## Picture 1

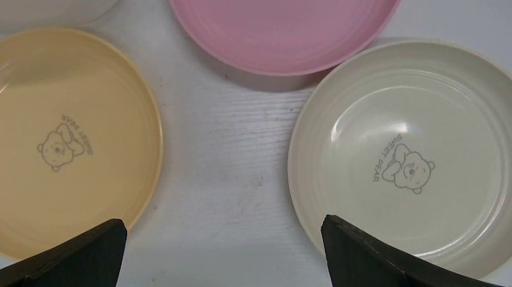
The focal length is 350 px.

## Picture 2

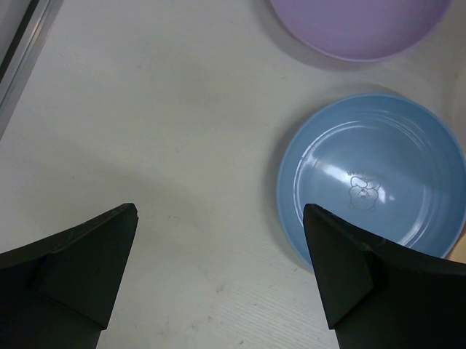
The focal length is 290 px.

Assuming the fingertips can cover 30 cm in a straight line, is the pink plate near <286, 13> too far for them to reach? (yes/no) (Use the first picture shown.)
No.

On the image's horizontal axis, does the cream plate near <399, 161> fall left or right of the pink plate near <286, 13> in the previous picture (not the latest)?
right

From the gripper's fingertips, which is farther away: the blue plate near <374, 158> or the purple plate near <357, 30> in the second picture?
purple plate

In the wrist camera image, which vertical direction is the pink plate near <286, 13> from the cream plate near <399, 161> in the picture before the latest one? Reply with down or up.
up

